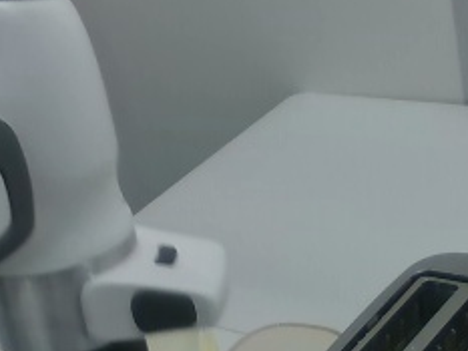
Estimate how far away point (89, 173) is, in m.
0.580
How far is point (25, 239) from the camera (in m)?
0.576
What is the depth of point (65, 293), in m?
0.594
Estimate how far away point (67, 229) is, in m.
0.584
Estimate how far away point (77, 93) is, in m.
0.564
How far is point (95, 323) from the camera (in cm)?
60.3
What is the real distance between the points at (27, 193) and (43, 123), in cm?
3.3
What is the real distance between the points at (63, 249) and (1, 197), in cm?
5.5
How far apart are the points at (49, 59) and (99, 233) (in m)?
0.089
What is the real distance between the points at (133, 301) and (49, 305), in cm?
4.1
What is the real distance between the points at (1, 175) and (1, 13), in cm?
7.1
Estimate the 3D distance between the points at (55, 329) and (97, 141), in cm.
9.6
